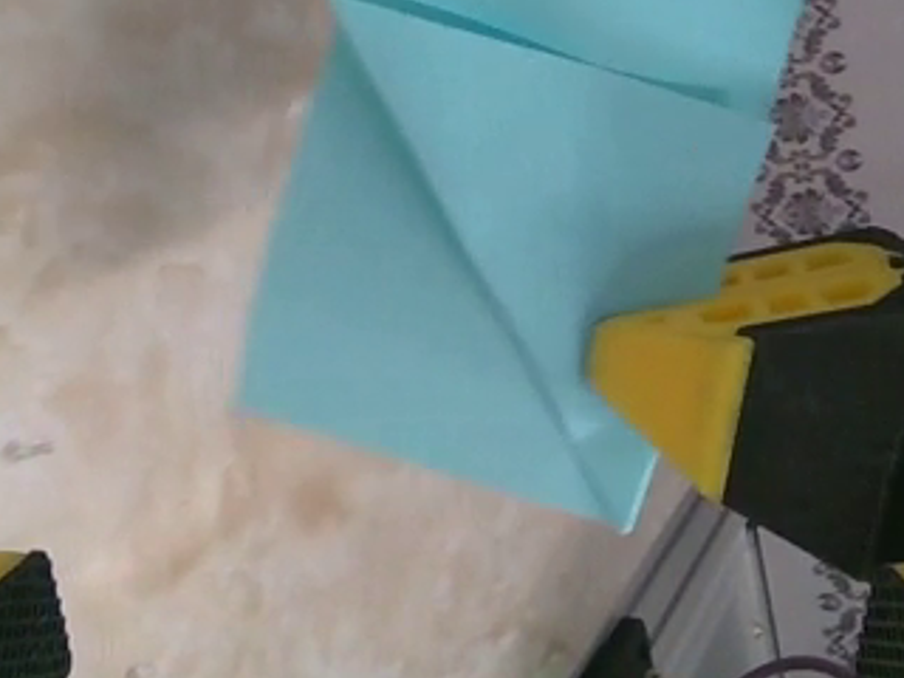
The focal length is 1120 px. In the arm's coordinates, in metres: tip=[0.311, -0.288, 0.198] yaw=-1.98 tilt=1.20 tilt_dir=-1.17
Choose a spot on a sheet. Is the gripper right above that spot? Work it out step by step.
Sheet: at (557, 1)
Where the gripper would land: left of the picture
Offset right in the picture ~ 0.101 m
Offset up in the picture ~ 0.109 m
Picture right, in the arm's axes = (cos(yaw), sin(yaw)) = (cos(-1.98), sin(-1.98)) = (-0.398, -0.917)
Picture up, in the arm's axes = (-sin(yaw), cos(yaw)) = (0.917, -0.398)
Move = offset right * picture right + offset up * picture up = 0.101 * (-0.398, -0.917) + 0.109 * (0.917, -0.398) = (0.060, -0.136) m
Target = tip + move = (0.311, -0.288) + (0.060, -0.136) = (0.371, -0.424) m
Distance to move = sqrt(0.060**2 + (-0.136)**2) = 0.149 m
Lined up (within 0.02 m)? 0.149 >= 0.02, so no
